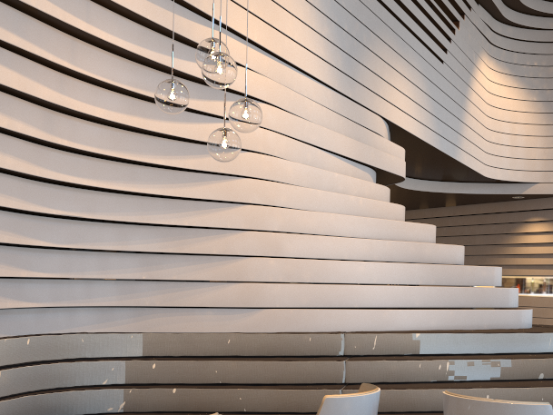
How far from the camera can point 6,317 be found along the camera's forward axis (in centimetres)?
470

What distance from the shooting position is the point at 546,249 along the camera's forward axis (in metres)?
13.3

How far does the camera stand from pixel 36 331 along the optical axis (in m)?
4.92

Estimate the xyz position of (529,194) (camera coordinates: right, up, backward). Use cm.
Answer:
(400, 19, -1269)

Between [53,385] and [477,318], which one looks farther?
[477,318]

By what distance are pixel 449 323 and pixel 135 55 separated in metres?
3.21

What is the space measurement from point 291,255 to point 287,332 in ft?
1.83

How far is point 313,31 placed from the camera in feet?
21.2

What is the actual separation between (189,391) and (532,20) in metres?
9.53

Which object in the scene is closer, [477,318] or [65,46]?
[65,46]

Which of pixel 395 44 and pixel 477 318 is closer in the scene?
pixel 477 318

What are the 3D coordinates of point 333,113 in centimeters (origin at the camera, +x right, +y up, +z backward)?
(48, 78, -683)

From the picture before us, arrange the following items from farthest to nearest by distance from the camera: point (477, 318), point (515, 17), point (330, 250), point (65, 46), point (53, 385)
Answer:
point (515, 17) > point (477, 318) > point (330, 250) > point (53, 385) > point (65, 46)

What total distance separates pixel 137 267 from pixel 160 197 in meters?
0.49

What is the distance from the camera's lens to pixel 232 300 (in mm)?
5506

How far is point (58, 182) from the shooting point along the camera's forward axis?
4.62 meters

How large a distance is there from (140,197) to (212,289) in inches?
32.2

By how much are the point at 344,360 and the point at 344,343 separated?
0.18 m

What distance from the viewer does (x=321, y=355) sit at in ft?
18.5

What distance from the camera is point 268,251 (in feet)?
18.5

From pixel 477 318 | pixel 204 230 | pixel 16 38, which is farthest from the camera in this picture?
pixel 477 318

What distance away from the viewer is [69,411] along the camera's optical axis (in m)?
4.99

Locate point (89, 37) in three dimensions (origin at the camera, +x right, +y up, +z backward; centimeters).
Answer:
(-98, 88, -436)
